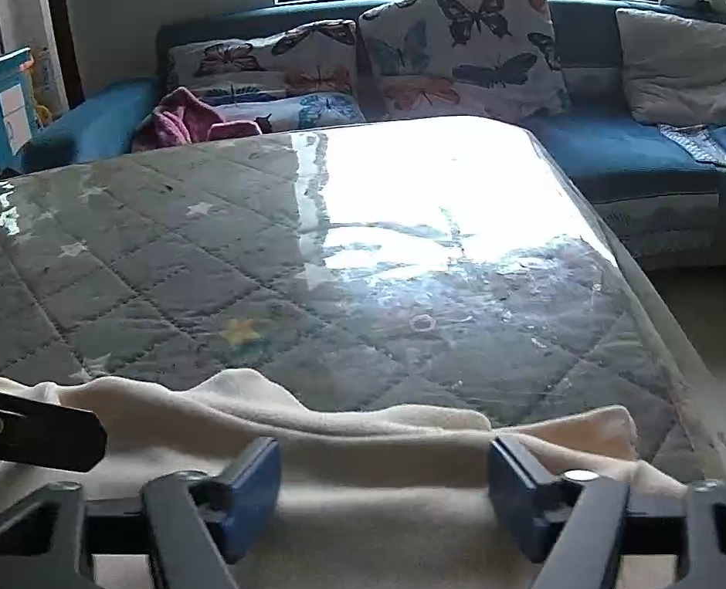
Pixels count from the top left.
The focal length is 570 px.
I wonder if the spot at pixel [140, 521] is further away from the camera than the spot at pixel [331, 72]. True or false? false
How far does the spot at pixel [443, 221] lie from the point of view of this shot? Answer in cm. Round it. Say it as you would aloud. thirty-seven centimetres
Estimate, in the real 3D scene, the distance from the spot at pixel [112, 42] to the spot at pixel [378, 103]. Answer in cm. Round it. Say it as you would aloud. one hundred three centimetres
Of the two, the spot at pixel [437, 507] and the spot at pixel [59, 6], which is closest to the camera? the spot at pixel [437, 507]
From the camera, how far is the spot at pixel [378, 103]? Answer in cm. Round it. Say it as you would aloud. one hundred seventy-two centimetres
